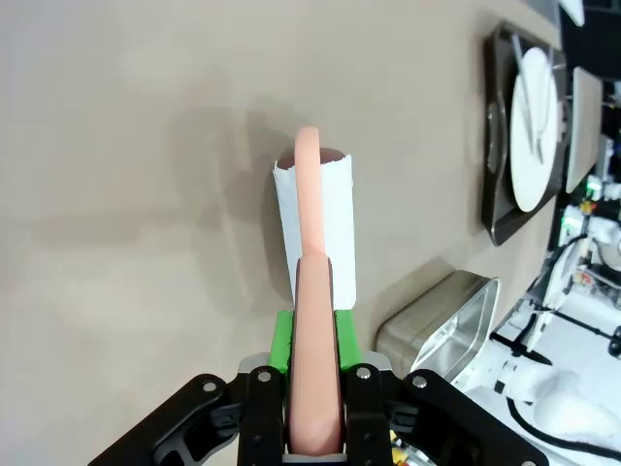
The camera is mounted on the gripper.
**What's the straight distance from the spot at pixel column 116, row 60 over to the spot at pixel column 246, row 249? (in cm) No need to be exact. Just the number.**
13

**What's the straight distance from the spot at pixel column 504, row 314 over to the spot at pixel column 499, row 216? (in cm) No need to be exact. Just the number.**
29

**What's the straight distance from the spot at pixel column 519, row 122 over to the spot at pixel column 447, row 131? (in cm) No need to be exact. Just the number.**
18

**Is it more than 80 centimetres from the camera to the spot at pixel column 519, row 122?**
no

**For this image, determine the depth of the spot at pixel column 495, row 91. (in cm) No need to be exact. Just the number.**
34

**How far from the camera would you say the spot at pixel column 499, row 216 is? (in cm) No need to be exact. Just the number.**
45

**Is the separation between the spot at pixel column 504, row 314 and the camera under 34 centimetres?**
no

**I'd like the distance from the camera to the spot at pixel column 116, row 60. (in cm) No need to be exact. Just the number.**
14

